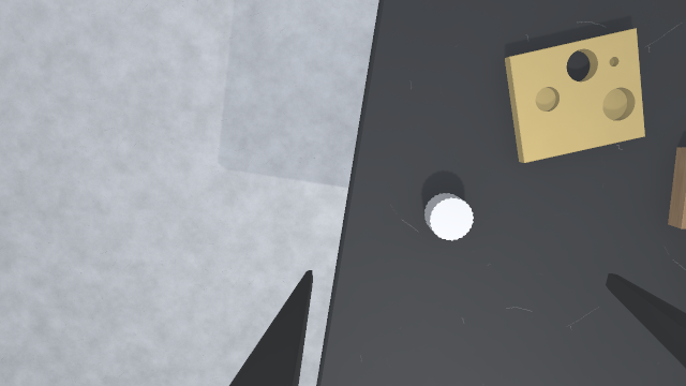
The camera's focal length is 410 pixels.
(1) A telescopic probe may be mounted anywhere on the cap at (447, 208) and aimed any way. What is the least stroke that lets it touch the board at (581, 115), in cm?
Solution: 5 cm
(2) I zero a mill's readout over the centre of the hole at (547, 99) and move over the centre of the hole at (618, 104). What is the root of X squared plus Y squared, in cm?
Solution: 6 cm
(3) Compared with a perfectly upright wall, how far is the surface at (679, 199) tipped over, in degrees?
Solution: 1 degree
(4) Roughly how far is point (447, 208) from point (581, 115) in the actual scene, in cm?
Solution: 12 cm
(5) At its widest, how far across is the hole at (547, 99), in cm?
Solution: 2 cm
